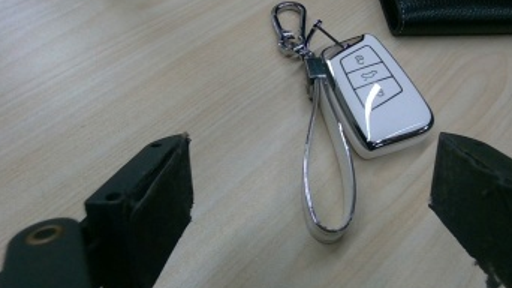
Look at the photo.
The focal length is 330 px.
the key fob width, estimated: 1.5 in
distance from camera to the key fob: 6.0 in
